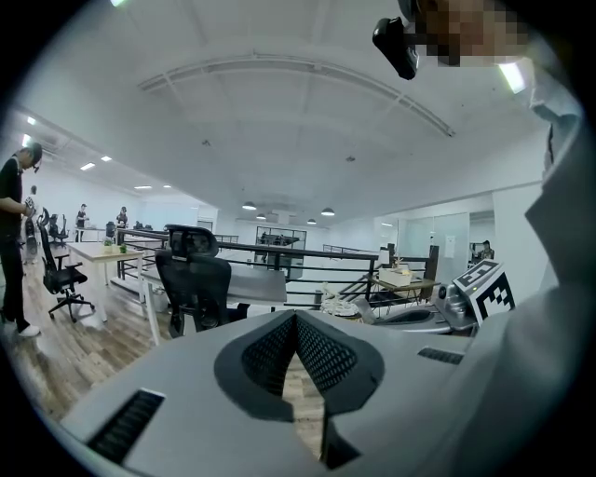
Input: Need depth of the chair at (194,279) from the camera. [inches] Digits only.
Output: 25.9
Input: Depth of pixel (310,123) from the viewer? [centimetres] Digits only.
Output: 225.9
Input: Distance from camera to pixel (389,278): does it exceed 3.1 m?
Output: Nope
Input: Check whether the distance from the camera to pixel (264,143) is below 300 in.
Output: Yep
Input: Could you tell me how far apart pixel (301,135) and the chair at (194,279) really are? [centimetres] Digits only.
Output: 315.1
